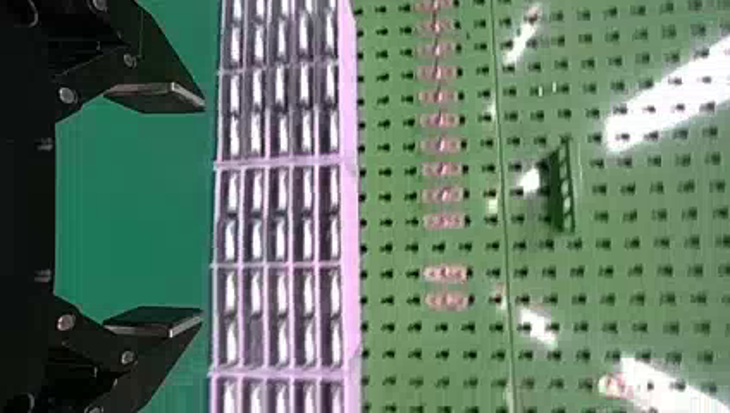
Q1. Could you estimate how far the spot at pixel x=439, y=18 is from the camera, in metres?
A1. 0.755 m

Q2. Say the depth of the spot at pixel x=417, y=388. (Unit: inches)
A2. 27.0 in

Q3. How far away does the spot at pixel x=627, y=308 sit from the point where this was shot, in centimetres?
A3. 65.3 cm

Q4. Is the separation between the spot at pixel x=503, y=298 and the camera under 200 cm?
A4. Yes

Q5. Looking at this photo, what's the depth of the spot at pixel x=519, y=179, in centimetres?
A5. 70.2 cm

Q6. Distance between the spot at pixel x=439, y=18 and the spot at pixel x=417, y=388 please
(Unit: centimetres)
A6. 72.8 cm

